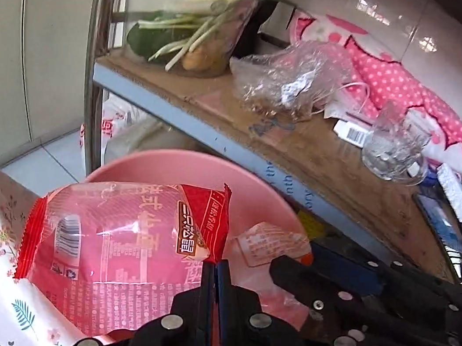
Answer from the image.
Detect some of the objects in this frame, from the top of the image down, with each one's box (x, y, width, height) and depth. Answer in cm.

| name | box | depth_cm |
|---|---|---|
| crumpled clear plastic bag | [230, 41, 124, 81] | 28.7 |
| crumpled clear plastic bag | [102, 115, 98, 50] | 51.1 |
| pink plastic bin | [85, 150, 220, 88] | 30.0 |

